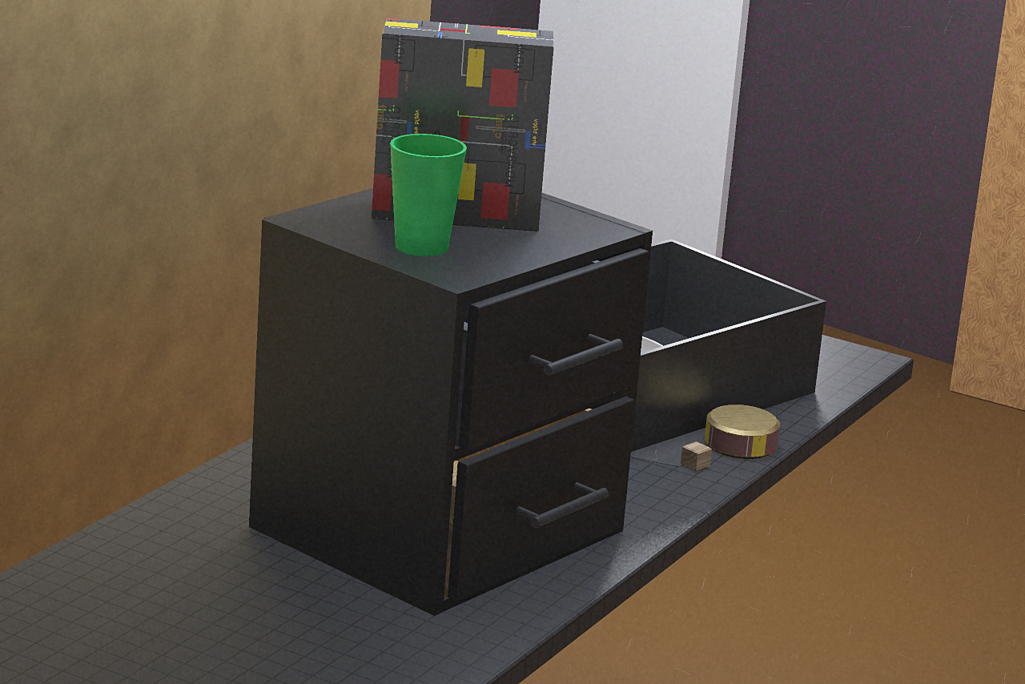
Distance of the block near [696, 456] from the lens? Measure in m.
3.05 m
what depth is the spot at pixel [626, 34] at
Measure in m.
5.51 m
Does the camera see the can near [741, 432] from a shorter distance than the spot at pixel [387, 396]? (Y/N)
N
What is the distance between the box near [472, 108] and the can near [741, 432], measured point to point? Measure in m.
0.60 m
how far away is the cup near [425, 191] from the camera in this shot
Measure in m.
2.61 m
I want to know how far the box near [472, 108] is from the camera. Measure in m.
2.69 m
